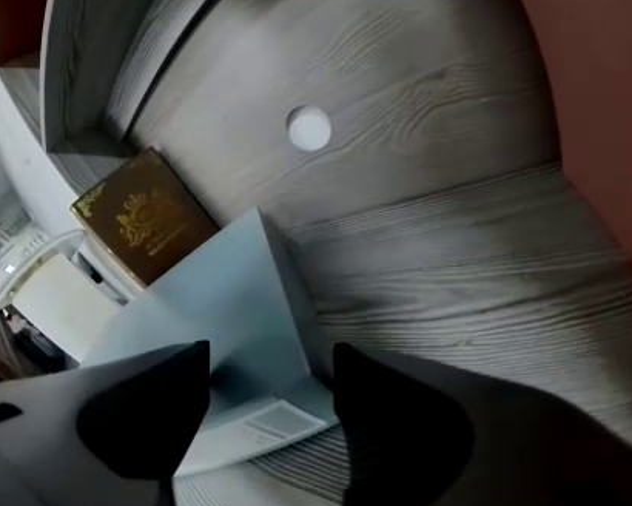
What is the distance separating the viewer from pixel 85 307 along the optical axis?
1.976 feet

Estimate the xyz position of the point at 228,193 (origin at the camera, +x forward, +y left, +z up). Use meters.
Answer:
(0.327, 0.131, 0.090)

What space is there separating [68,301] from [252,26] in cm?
99.8

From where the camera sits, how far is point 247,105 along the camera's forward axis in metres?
0.220

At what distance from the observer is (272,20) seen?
150mm

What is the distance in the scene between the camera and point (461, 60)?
0.465 ft

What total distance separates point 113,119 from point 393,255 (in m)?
0.458

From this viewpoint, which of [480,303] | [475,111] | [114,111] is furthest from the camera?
[114,111]

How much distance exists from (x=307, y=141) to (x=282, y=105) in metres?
0.046

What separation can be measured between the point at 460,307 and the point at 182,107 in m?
0.359

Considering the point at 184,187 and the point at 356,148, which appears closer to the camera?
the point at 356,148

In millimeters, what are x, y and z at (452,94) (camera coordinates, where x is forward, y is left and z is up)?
(164, -123, 131)

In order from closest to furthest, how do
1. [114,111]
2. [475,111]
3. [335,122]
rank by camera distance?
[475,111] < [335,122] < [114,111]

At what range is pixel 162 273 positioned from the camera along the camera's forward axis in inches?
12.19

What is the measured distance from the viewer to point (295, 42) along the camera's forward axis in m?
0.163

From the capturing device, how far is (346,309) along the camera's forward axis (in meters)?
0.185

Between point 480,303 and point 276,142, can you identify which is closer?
point 480,303

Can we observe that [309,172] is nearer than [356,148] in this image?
No

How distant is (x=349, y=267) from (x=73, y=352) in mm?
1060

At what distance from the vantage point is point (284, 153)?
25.4 cm

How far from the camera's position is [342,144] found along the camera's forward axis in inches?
8.99

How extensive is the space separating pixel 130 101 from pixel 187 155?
0.124 m

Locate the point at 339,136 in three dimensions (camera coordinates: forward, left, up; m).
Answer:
(0.223, -0.027, 0.119)
